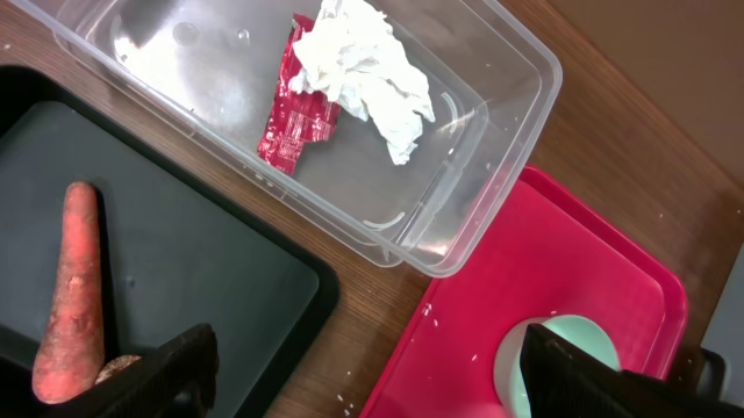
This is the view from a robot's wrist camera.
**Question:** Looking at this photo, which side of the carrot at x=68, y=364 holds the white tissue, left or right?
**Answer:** right

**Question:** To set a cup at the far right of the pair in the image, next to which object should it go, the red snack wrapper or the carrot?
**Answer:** the red snack wrapper

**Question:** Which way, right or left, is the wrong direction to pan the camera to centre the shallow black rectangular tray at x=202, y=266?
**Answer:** right

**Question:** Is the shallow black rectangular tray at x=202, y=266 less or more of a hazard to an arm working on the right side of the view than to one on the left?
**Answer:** less

